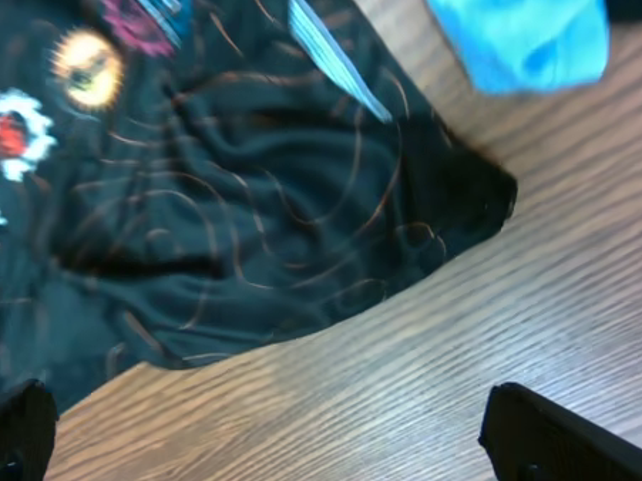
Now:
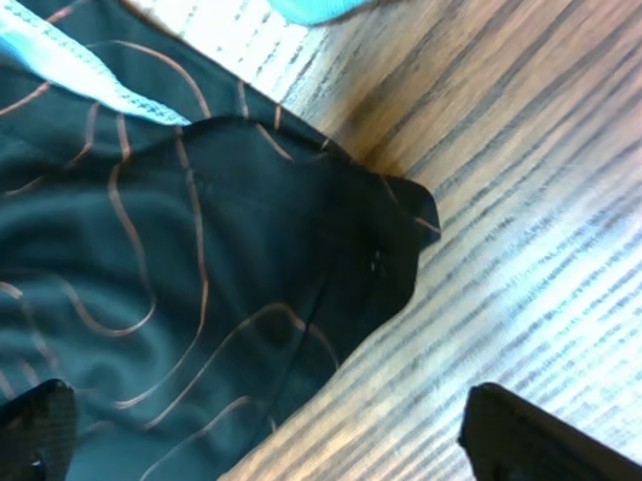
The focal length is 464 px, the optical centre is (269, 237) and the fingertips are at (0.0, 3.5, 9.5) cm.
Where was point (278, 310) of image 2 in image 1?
[421, 226]
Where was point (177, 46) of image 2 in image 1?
[407, 81]
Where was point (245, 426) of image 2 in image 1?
[365, 297]
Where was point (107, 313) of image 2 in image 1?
[300, 206]
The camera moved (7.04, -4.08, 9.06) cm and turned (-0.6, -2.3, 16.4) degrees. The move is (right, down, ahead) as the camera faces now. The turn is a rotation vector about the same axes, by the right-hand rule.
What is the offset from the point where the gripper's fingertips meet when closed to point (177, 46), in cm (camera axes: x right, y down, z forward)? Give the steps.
Same point in image 1: (407, 81)
Lens distortion: small
Corrected for the turn = (407, 81) rotated by (0.6, 2.3, -16.4) degrees = (376, 38)
Disparity in x = 376 - 177 = 199 px
Pixels from centre = 376 - 269 = 107 px
Depth = (focal length × move right - pixels from centre × move ahead) / disparity = (464 × 7.04 - 107 × 9.06) / 199 = (3266.56 - 969.42) / 199 = 2297.14 / 199 = 11.5 cm
Right of the camera = (x - centre x) × depth / focal length = (177 - 269) × 11.5 / 464 = -2.3 cm
Down from the camera = (y - centre y) × depth / focal length = (46 - 237) × 11.5 / 464 = -4.7 cm
From the fingertips = (right, down, depth) - fingertips = (-2.3, -4.7, 11.5) - (0.0, 3.5, 9.5) = (-2.3, -8.2, 2.0) cm
Between the fingers? no
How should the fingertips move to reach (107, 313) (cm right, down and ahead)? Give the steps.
Same point in image 1: (300, 206)
Lens distortion: small
Corrected for the turn = (300, 206) rotated by (0.6, 2.3, -16.4) degrees = (308, 191)
Disparity in x = 308 - 107 = 201 px
Pixels from centre = 308 - 269 = 39 px
Depth = (focal length × move right - pixels from centre × move ahead) / disparity = (464 × 7.04 - 39 × 9.06) / 201 = (3266.56 - 353.34) / 201 = 2913.22 / 201 = 14.5 cm
Right of the camera = (x - centre x) × depth / focal length = (107 - 269) × 14.5 / 464 = -5.1 cm
Down from the camera = (y - centre y) × depth / focal length = (313 - 237) × 14.5 / 464 = 2.4 cm
From the fingertips = (right, down, depth) - fingertips = (-5.1, 2.4, 14.5) - (0.0, 3.5, 9.5) = (-5.1, -1.1, 5.0) cm
Between the fingers? no
